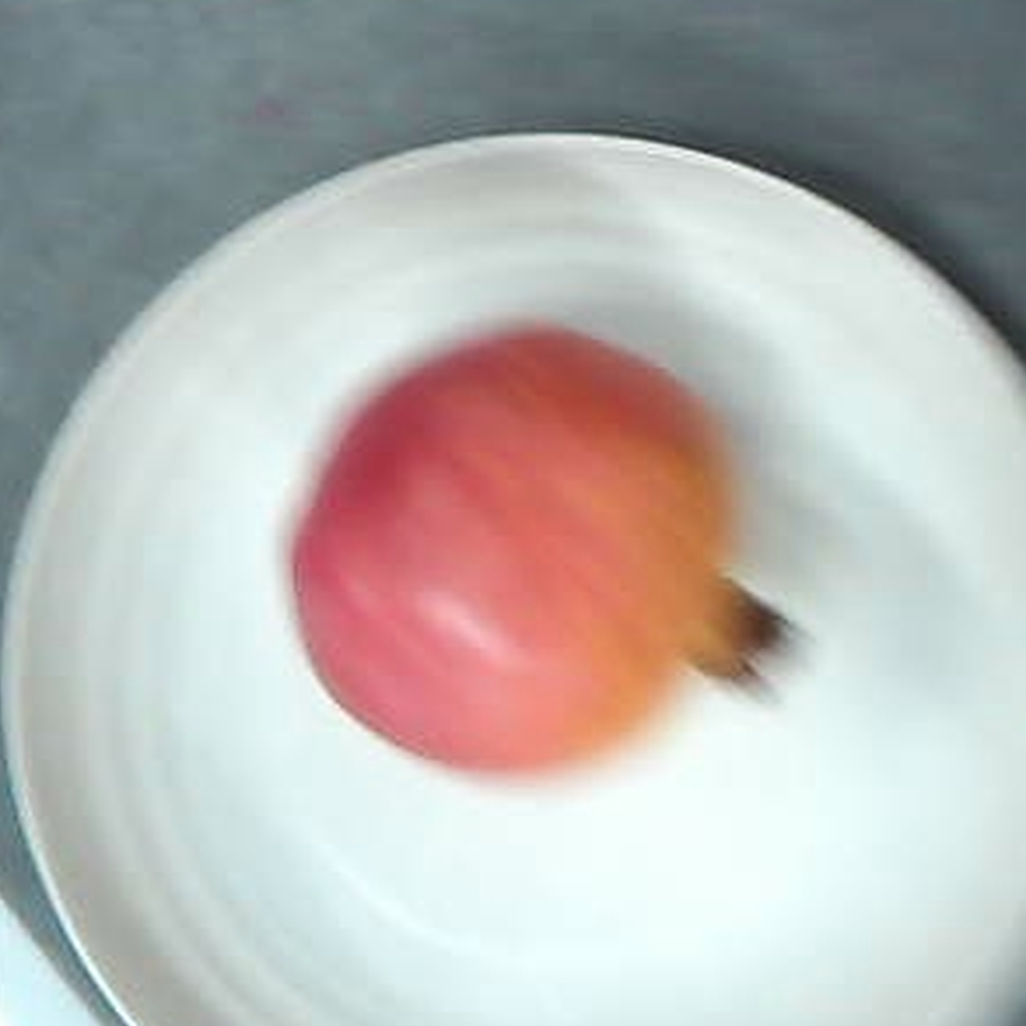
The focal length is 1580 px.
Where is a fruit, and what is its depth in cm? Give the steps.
Location: (516, 534)
Endpoints: (303, 625), (731, 482)
Size in the image = √((731 - 303)² + (625 - 482)²) = 451 px
Real size ≈ 7.3 cm
Depth = focal length · real size / size in the image = 1580 · 7.3 / 451 = 25.6 cm
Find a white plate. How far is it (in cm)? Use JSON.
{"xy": [625, 996], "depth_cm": 30.5}
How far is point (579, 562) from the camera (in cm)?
24.2
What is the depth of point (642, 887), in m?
0.305
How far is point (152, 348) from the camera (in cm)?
29.0
